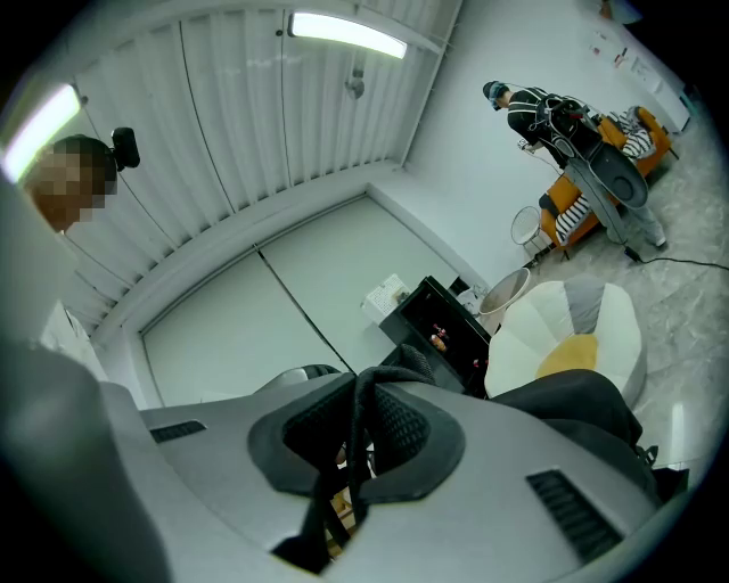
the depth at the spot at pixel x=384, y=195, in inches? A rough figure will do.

around 90 inches

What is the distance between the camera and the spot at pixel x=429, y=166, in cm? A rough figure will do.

around 247 centimetres

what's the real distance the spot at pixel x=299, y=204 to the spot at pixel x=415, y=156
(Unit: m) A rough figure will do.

around 2.26 metres

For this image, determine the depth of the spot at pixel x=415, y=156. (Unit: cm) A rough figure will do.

around 254 centimetres

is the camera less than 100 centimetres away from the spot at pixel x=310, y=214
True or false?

false

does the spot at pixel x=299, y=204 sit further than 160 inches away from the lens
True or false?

false

